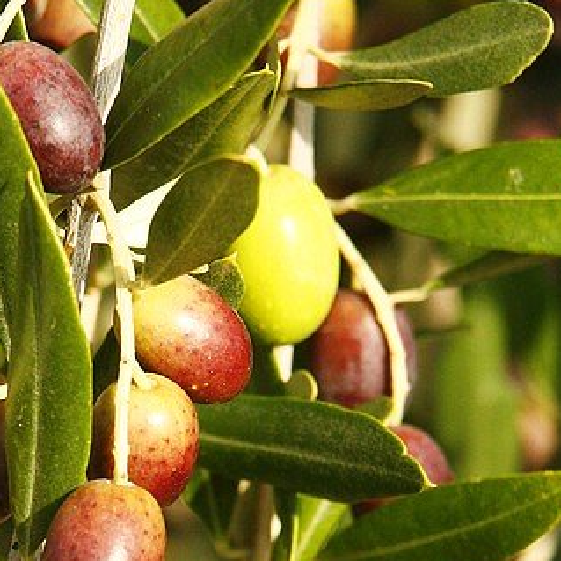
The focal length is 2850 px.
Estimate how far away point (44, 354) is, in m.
0.304
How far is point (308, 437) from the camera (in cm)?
34.5
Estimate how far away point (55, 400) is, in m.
0.307
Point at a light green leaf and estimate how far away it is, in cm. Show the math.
Location: (44, 375)
Endpoints: (29, 178), (37, 546)
Span in pixels = sqrt((37 - 29)^2 + (546 - 178)^2) = 368 px
True span ≈ 3.9 cm
Distance from the camera = focal length * true span / span in pixels = 2850 * 3.9 / 368 = 30.2 cm
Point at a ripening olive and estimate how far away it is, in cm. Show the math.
Location: (289, 259)
Endpoints: (284, 343), (291, 167)
Span in pixels = sqrt((291 - 284)^2 + (343 - 167)^2) = 176 px
True span ≈ 2.2 cm
Distance from the camera = focal length * true span / span in pixels = 2850 * 2.2 / 176 = 35.6 cm
